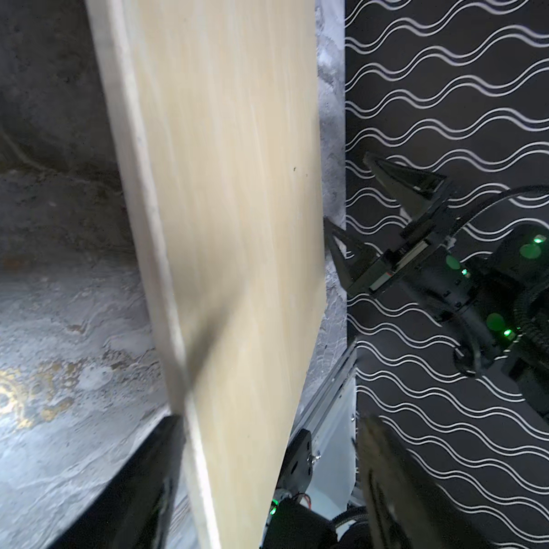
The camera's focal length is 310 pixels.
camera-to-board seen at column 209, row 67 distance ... 11.3 cm
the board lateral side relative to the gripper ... Left
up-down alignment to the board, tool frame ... Up: 9.6 cm
